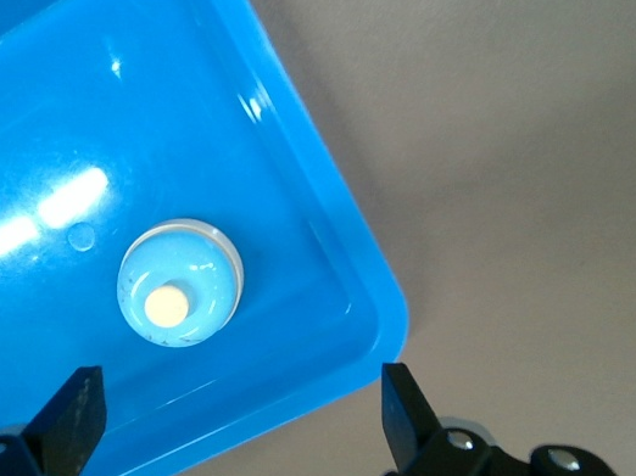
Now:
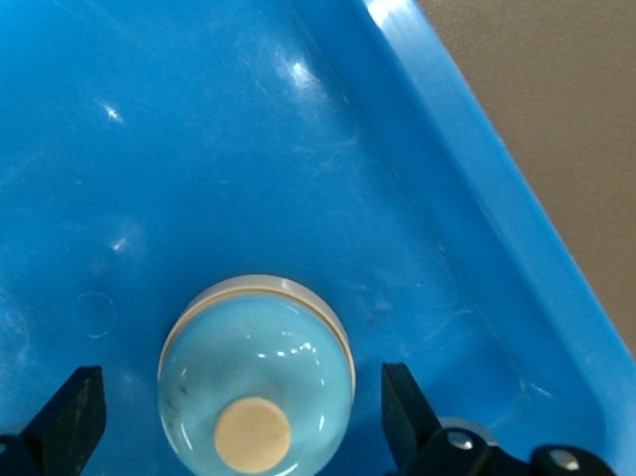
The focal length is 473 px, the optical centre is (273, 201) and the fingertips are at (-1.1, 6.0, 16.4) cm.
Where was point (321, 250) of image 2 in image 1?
[230, 206]
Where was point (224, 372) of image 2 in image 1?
[155, 272]
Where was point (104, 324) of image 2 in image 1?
[88, 242]
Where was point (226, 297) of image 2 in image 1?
[163, 230]
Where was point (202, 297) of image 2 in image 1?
[152, 228]
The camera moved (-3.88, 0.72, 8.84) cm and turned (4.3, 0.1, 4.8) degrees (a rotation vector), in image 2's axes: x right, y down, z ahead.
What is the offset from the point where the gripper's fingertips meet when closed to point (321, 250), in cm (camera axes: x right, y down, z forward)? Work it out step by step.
Same point in image 1: (230, 206)
Lens distortion: small
Corrected for the turn = (230, 206) rotated by (-4.3, -0.1, -4.8) degrees = (231, 245)
Disparity in x = 231 − 321 = -90 px
Pixels from centre = 231 − 273 = -42 px
Depth = (focal length × move right − pixels from centre × move ahead) / disparity = (473 × (-3.88) − (-42) × 8.84) / (-90) = (-1835.24 − (-371.28)) / (-90) = -1463.96 / (-90) = 16.3 cm
Right of the camera = (x − centre x) × depth / focal length = (321 − 273) × 16.3 / 473 = 1.7 cm
Down from the camera = (y − centre y) × depth / focal length = (250 − 201) × 16.3 / 473 = 1.7 cm
Offset = (right, down, depth) − fingertips = (1.7, 1.7, 16.3) − (-1.1, 6.0, 16.4) = (2.8, -4.3, -0.1) cm
Between the fingers? no
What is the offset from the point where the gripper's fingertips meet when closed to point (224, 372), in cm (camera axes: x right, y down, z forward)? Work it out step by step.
Same point in image 1: (155, 272)
Lens distortion: small
Corrected for the turn = (155, 272) rotated by (-4.3, -0.1, -4.8) degrees = (160, 319)
Disparity in x = 160 − 224 = -64 px
Pixels from centre = 160 − 273 = -113 px
Depth = (focal length × move right − pixels from centre × move ahead) / disparity = (473 × (-3.88) − (-113) × 8.84) / (-64) = (-1835.24 − (-998.92)) / (-64) = -836.32 / (-64) = 13.1 cm
Right of the camera = (x − centre x) × depth / focal length = (224 − 273) × 13.1 / 473 = -1.4 cm
Down from the camera = (y − centre y) × depth / focal length = (372 − 201) × 13.1 / 473 = 4.7 cm
Offset = (right, down, depth) − fingertips = (-1.4, 4.7, 13.1) − (-1.1, 6.0, 16.4) = (-0.3, -1.3, -3.3) cm
Between the fingers? maybe
